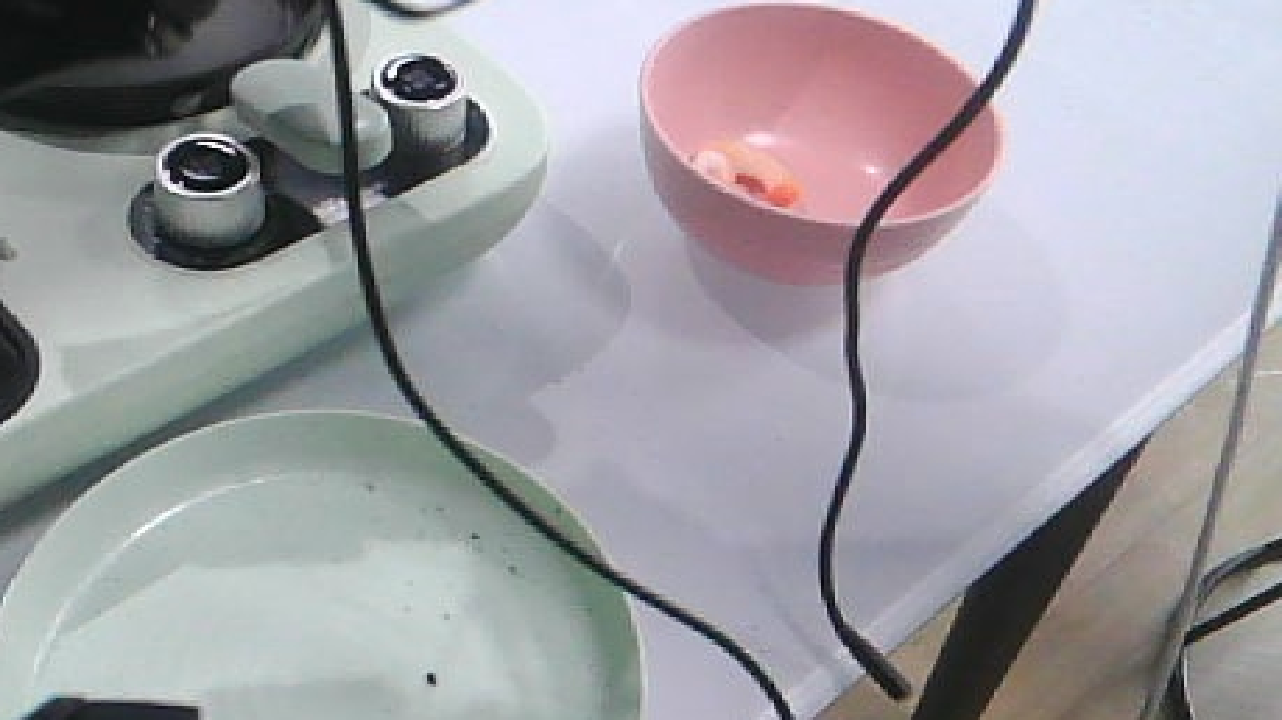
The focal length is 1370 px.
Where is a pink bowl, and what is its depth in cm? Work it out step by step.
Location: (830, 90)
Endpoints: (665, 39), (880, 189)
Size in pixels = sqrt((880 - 665)**2 + (189 - 39)**2) = 262 px
Real size ~ 10.6 cm
Distance = focal length * real size / size in pixels = 1370 * 10.6 / 262 = 55.4 cm
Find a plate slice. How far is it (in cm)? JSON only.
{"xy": [414, 685], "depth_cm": 40.3}
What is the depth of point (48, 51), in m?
0.310
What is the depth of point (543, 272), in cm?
52.4
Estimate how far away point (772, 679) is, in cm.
42.1
